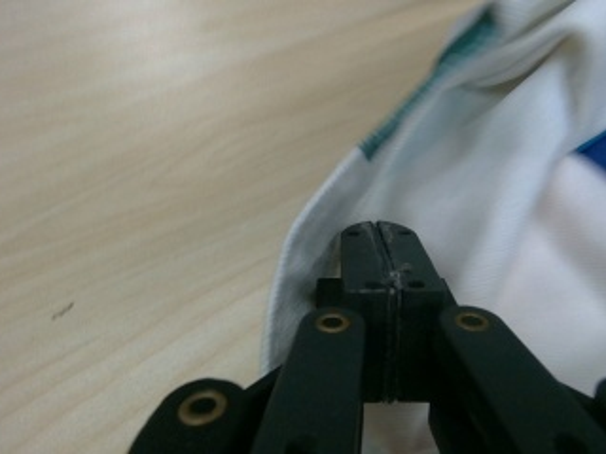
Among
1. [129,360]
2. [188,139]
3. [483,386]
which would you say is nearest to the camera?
[483,386]

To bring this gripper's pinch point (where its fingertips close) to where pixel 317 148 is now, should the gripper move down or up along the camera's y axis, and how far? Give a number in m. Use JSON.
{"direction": "up", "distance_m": 0.045}

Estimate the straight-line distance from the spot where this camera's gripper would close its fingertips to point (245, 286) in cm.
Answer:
7.8

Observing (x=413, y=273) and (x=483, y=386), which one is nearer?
(x=483, y=386)

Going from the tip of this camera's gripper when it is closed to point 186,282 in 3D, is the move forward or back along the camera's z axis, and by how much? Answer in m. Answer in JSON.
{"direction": "forward", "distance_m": 0.065}

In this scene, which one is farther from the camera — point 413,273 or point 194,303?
point 194,303

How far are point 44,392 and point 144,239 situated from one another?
67mm

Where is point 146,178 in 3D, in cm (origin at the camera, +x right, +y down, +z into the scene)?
(-7.1, -2.2, 19.6)

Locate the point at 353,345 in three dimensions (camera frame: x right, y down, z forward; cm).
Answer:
(0.8, 1.9, 6.6)

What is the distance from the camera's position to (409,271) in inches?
3.36

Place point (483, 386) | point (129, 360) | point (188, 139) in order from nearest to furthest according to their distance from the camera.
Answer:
point (483, 386) < point (129, 360) < point (188, 139)

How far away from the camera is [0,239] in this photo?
18.9 cm

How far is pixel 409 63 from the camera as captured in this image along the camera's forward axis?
0.214 metres

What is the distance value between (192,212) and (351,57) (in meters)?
0.116

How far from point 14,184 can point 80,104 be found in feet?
0.158

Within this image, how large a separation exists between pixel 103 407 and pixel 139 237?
68 mm

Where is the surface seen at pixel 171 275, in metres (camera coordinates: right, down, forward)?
(-0.054, 0.020, 0.178)

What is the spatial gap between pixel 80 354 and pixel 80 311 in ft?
0.057

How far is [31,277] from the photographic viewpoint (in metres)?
0.182

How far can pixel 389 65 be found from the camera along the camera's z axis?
0.214 metres

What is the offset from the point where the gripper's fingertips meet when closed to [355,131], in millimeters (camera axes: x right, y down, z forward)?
(5, -54, 88)

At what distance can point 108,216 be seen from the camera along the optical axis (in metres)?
0.190

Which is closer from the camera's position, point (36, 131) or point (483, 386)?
point (483, 386)

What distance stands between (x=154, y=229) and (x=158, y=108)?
6.5cm

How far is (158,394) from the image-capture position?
161 millimetres

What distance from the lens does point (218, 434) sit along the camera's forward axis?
2.11 inches

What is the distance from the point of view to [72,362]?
16.7 cm
